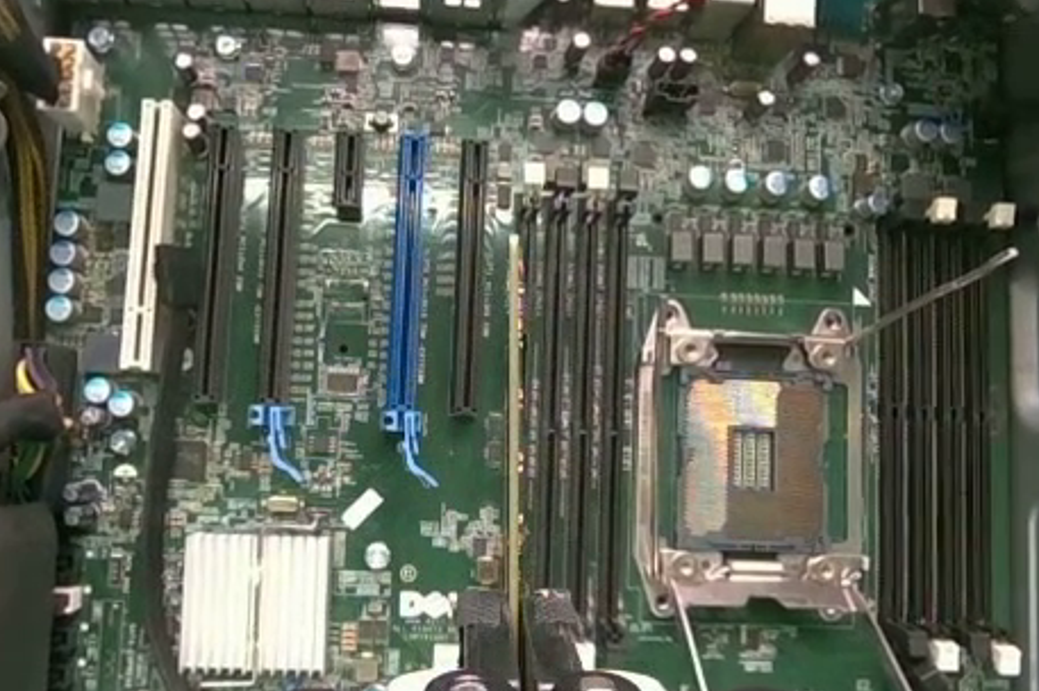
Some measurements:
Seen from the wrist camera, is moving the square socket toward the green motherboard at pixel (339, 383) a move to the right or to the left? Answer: Left.
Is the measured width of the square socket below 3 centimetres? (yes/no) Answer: No.
